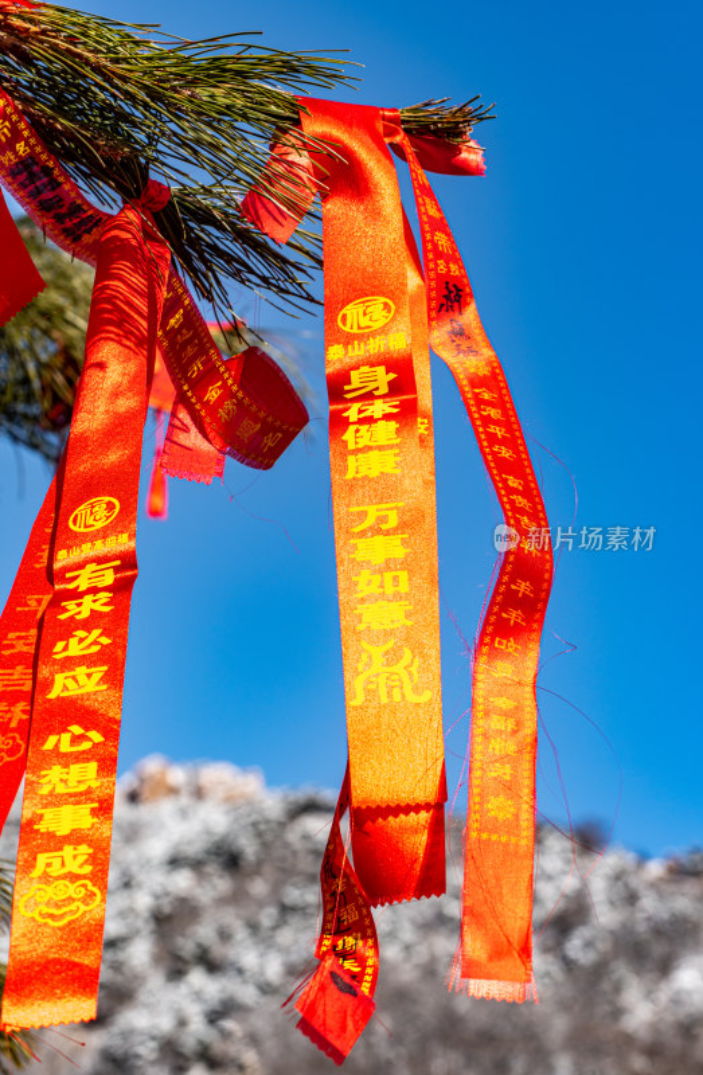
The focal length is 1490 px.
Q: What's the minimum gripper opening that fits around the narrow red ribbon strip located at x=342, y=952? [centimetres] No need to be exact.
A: 3 cm
